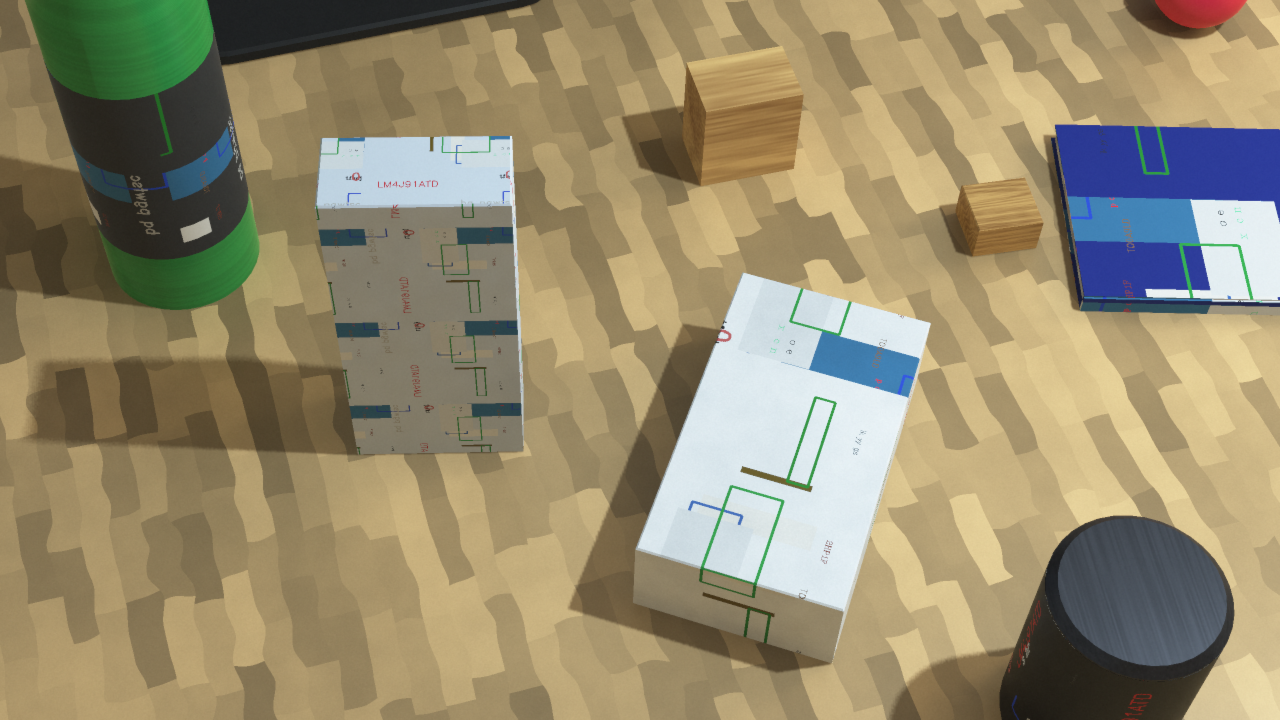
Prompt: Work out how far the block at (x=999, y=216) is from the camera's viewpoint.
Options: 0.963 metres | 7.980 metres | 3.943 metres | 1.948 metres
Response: 0.963 metres

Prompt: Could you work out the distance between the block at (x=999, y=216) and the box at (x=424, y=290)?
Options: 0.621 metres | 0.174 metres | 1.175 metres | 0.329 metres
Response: 0.329 metres

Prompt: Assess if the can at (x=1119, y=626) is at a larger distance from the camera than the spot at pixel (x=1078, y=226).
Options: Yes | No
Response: No

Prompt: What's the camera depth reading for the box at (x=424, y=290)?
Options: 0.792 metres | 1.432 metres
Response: 0.792 metres

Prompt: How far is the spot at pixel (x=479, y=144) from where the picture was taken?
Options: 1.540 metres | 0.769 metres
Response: 0.769 metres

